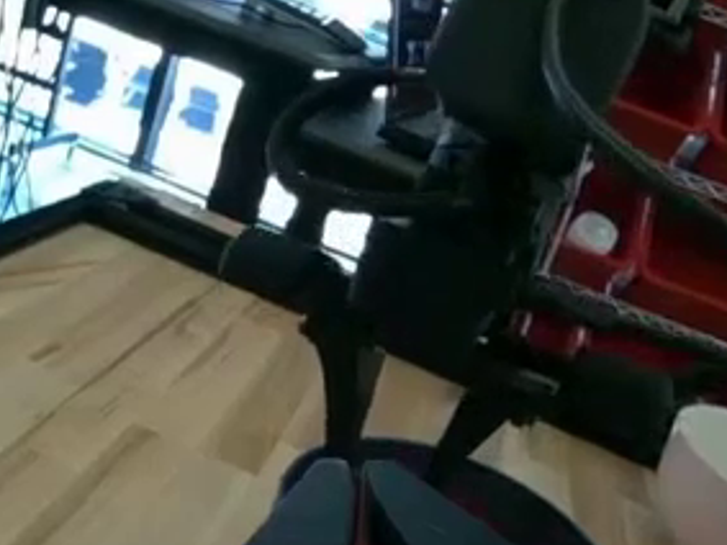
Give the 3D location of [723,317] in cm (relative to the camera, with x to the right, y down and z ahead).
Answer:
(86.5, 11.5, 212.2)

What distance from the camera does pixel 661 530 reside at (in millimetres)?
663

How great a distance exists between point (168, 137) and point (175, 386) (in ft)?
9.674

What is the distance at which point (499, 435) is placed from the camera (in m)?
0.716

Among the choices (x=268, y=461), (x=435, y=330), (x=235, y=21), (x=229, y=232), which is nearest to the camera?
(x=435, y=330)

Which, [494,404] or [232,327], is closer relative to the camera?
[494,404]

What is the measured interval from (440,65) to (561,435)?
549 millimetres

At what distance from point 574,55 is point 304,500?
0.220 m

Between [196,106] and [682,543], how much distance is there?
117.08 inches

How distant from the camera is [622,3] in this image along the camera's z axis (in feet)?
0.902

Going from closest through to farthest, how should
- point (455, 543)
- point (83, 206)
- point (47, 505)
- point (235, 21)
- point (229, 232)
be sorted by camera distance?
point (455, 543)
point (47, 505)
point (83, 206)
point (229, 232)
point (235, 21)

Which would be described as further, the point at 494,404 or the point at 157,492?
the point at 157,492

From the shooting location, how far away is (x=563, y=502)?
647 mm

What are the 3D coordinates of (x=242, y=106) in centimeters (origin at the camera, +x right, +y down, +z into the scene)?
(-16.3, -21.8, 111.9)

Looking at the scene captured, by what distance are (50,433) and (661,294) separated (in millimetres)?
1915

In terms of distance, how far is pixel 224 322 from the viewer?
27.55 inches

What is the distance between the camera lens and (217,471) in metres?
0.500

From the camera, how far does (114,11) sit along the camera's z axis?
3.646 ft

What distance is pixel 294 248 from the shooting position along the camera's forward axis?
14.20 inches

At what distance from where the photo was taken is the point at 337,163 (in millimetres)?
1082

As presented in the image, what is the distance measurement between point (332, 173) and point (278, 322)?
0.387 m

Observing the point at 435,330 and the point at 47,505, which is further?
the point at 47,505

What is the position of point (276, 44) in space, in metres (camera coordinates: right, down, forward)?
(-0.116, -0.291, 1.101)
